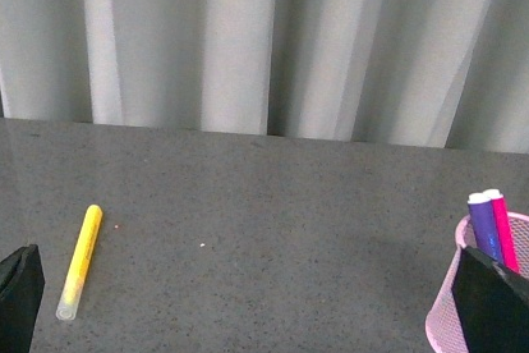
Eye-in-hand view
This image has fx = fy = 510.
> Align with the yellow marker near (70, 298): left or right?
Left
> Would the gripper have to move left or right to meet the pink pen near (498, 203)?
Right
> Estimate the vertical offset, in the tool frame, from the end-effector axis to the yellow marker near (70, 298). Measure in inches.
9.2in down
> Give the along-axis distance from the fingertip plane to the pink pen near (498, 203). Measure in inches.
7.7in
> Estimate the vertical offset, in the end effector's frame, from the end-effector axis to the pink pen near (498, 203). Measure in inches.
4.8in down
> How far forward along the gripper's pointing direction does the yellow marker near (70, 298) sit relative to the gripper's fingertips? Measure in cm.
22.3cm
